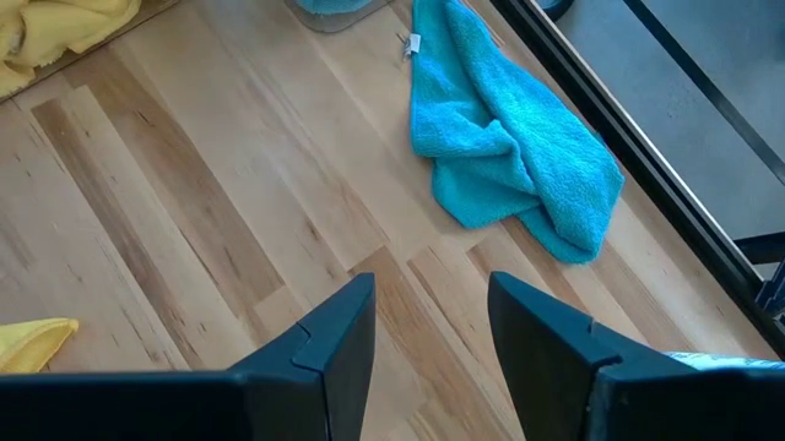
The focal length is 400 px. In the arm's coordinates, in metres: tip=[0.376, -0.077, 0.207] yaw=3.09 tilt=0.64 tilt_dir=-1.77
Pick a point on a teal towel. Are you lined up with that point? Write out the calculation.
Teal towel: at (509, 135)
Going straight down, the gripper lands at: (382, 316)
Offset right in the image ≈ 0.099 m
Offset up in the image ≈ 0.143 m
Image right, in the arm's axes = (cos(yaw), sin(yaw)) = (cos(3.09), sin(3.09)) = (-0.999, 0.052)
Image up, in the arm's axes = (-sin(yaw), cos(yaw)) = (-0.052, -0.999)
Move = offset right × image right + offset up × image up = 0.099 × (-0.999, 0.052) + 0.143 × (-0.052, -0.999) = (-0.106, -0.138) m
Goal = tip + move = (0.376, -0.077) + (-0.106, -0.138) = (0.270, -0.215) m
Length of the move = √((-0.106)² + (-0.138)²) = 0.174 m
Lined up (within 0.02 m)? 0.174 ≥ 0.02, so no
